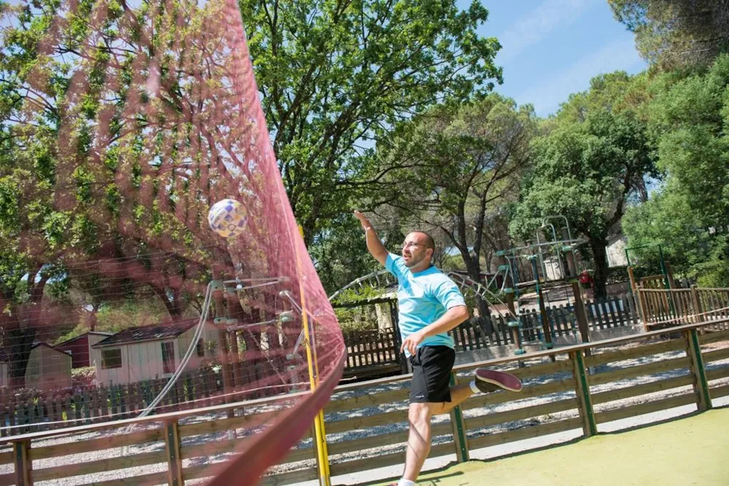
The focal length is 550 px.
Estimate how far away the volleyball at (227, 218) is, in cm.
354.9
